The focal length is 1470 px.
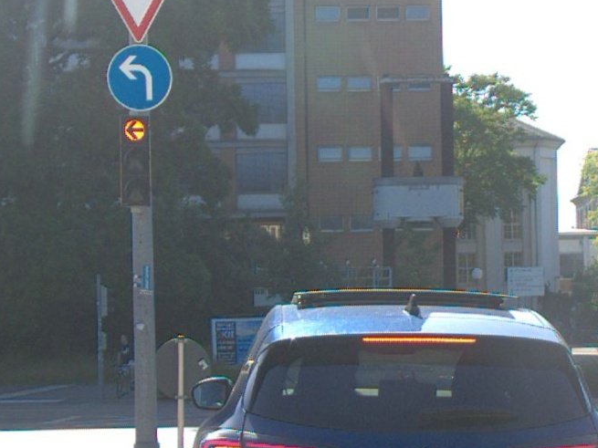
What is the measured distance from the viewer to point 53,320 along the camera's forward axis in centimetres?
5734

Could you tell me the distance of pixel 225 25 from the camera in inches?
2197

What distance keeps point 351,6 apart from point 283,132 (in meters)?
7.45

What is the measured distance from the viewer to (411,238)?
68.2 metres

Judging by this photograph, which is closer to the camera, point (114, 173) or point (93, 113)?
point (93, 113)

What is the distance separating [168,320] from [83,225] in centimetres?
847

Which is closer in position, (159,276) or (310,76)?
(159,276)

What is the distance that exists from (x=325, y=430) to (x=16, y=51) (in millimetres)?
48907

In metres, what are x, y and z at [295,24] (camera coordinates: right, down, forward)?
(-0.16, -10.26, 80.36)

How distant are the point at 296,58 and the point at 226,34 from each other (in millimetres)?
15812

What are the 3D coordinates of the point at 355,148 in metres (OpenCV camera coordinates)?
(3.09, -3.90, 79.99)

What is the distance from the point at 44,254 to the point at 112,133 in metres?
4.89

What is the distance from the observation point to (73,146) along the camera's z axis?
52784 mm

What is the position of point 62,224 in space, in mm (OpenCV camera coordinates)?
(-8191, 50, 52189)

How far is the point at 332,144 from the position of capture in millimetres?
80018

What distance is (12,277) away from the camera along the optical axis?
52301 millimetres

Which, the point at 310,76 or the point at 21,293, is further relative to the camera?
the point at 310,76

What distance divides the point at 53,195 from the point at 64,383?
277 inches

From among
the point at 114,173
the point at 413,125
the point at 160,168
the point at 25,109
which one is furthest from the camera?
the point at 413,125

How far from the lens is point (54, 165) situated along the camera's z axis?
51.8 metres

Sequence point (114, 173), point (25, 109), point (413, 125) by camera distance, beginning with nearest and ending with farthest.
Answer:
point (25, 109), point (114, 173), point (413, 125)

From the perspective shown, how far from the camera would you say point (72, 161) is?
52165 millimetres

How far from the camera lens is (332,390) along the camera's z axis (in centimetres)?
501
